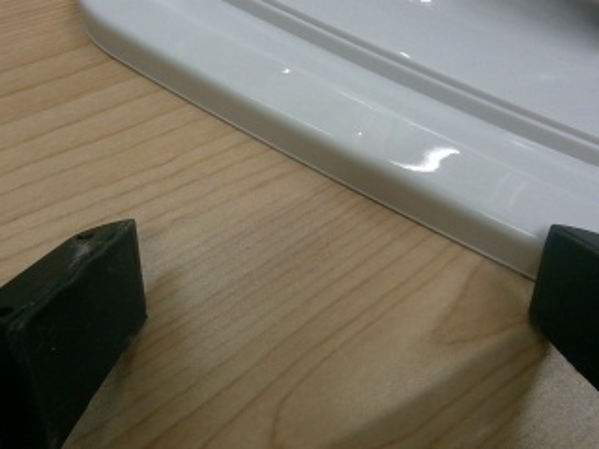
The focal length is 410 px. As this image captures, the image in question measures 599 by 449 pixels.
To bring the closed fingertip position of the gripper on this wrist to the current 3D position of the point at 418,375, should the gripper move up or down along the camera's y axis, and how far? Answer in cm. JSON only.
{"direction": "down", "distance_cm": 2.7}

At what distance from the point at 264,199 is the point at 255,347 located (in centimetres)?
4.0

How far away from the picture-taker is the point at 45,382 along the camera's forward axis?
57 millimetres

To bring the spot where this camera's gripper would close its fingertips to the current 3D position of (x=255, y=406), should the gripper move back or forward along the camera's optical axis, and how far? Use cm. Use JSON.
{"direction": "back", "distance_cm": 2.3}

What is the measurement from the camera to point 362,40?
12.5 centimetres

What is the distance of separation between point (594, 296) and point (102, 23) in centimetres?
15.2

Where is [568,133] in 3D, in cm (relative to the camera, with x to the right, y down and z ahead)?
(6.7, -2.3, 10.0)

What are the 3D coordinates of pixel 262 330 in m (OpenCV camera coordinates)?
(-0.009, 0.025, 0.098)

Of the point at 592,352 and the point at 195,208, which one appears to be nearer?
the point at 592,352

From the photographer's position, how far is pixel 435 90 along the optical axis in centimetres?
11.1

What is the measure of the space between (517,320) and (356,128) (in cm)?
6.3

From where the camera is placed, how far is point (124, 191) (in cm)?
11.4

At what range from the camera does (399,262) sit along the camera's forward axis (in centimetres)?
10.5

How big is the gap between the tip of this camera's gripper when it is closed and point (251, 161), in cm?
3.5

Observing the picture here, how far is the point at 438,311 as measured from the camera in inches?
3.92

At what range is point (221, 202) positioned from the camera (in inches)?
4.43

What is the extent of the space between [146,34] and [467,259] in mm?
115

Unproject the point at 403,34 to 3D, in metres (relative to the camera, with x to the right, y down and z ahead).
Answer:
(0.033, -0.061, 0.130)

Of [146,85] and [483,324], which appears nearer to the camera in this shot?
[483,324]

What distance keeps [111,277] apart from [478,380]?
0.08 metres

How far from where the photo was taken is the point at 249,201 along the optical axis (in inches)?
4.43

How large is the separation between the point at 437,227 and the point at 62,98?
0.395 feet

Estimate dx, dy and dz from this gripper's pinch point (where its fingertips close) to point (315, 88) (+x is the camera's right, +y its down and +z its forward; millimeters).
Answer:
(-5, -46, 3)

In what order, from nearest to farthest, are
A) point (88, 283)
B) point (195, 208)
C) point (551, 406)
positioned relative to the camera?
point (88, 283) → point (551, 406) → point (195, 208)

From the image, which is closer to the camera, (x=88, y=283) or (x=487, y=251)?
(x=88, y=283)

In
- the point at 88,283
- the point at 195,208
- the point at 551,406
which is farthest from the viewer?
the point at 195,208

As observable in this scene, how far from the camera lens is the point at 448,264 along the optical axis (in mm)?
102
